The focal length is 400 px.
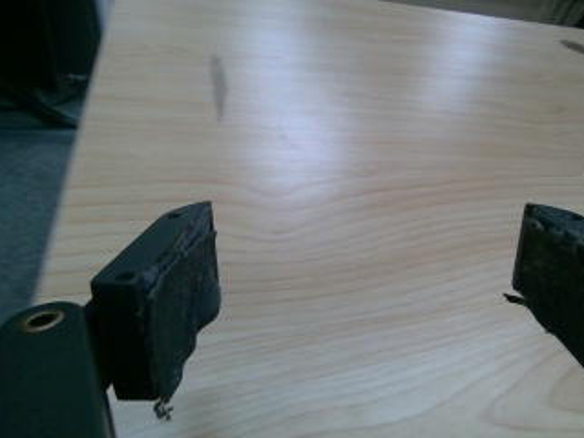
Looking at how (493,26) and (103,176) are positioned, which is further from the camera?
(493,26)

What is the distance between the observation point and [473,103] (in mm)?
314

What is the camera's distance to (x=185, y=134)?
215 millimetres

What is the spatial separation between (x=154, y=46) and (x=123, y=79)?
52 mm

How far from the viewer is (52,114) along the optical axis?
1.057 metres

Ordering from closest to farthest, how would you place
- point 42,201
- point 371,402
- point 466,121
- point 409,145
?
1. point 371,402
2. point 409,145
3. point 466,121
4. point 42,201

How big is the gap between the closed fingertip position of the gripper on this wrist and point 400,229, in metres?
0.087

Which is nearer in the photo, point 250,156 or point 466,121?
point 250,156

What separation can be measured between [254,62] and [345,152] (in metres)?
0.112

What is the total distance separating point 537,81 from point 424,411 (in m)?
0.389

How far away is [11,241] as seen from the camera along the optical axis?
0.792 meters

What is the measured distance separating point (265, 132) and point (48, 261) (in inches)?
4.97

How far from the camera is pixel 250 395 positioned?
4.88 inches

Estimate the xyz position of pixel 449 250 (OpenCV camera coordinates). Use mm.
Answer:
(76, 15, 185)

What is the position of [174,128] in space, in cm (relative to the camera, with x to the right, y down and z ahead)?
(-6.2, -4.8, 21.7)

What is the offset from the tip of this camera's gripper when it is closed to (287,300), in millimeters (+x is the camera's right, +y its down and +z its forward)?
(-21, 29, 41)

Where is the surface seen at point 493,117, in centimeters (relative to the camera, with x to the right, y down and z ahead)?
(16.0, -8.1, 30.1)

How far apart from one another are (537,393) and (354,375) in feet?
0.230

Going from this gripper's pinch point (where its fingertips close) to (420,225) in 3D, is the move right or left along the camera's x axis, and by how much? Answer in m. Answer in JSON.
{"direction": "right", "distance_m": 0.045}

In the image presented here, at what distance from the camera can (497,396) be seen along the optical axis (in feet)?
0.443

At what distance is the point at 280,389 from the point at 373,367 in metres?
0.034

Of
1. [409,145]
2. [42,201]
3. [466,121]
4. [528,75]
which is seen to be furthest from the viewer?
[42,201]

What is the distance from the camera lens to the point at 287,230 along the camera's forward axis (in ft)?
0.580

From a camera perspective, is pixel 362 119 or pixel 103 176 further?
pixel 362 119

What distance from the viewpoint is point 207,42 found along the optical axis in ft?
0.983

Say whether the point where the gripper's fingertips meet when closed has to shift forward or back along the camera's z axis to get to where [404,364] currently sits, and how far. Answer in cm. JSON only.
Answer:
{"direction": "forward", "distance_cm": 2.9}

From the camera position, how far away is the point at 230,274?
0.510ft
